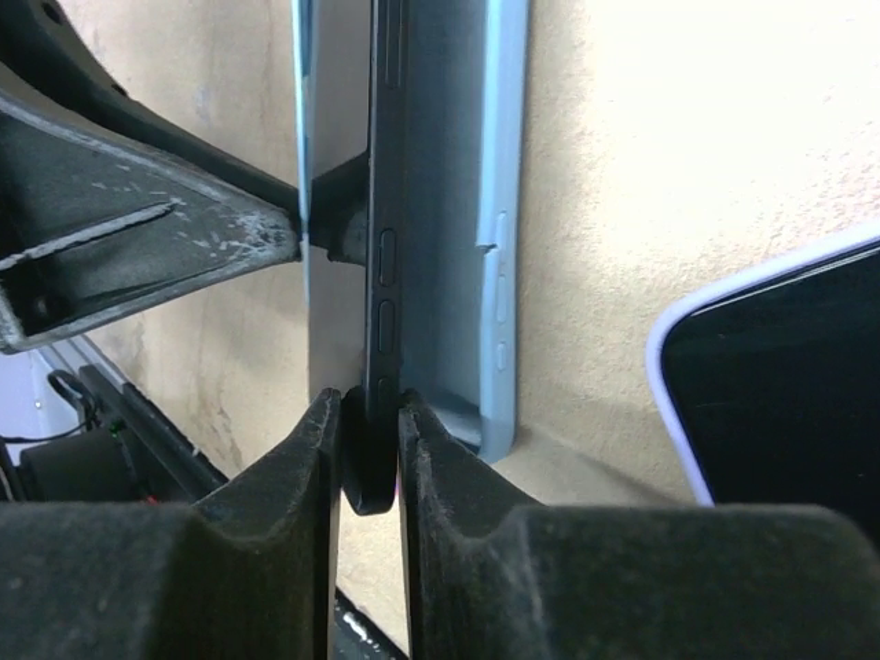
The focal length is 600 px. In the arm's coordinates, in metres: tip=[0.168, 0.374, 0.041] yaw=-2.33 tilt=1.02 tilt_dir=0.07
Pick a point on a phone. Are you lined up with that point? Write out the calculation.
Phone: at (796, 360)
Where the gripper would land, going straight down: (456, 374)
Gap right in the picture ≈ 0.082 m
Gap up in the picture ≈ 0.027 m
Picture right, in the arm's axes = (cos(yaw), sin(yaw)) = (cos(-2.33), sin(-2.33)) = (-0.688, -0.725)
Picture up, in the arm's axes = (-sin(yaw), cos(yaw)) = (0.725, -0.688)
Move = gap right * picture right + gap up * picture up = 0.082 * (-0.688, -0.725) + 0.027 * (0.725, -0.688) = (-0.037, -0.078) m
Target = tip + move = (0.168, 0.374) + (-0.037, -0.078) = (0.131, 0.296) m
Length of the move = sqrt((-0.037)^2 + (-0.078)^2) = 0.086 m
Lined up (within 0.02 m)? 0.086 >= 0.02, so no
